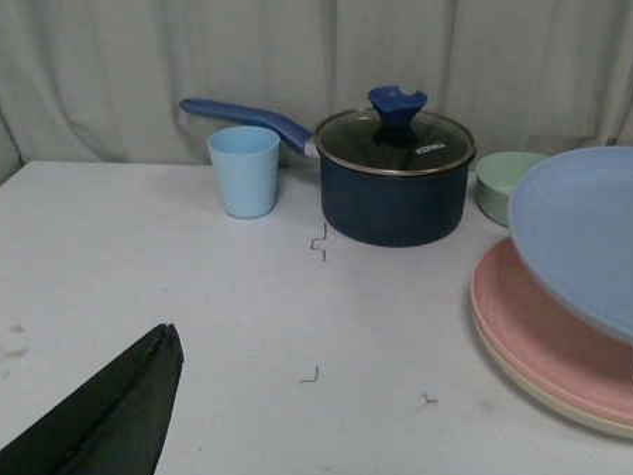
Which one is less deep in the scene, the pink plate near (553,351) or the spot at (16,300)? The pink plate near (553,351) is the nearer one.
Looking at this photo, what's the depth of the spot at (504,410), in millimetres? Roughly 399 millimetres from the viewpoint.
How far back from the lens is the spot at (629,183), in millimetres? That's 474 millimetres.
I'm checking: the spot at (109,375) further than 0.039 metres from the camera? yep
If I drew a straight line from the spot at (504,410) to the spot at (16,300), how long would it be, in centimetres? About 42.6 centimetres apart.
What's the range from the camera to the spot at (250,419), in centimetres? Approximately 40.2 centimetres.
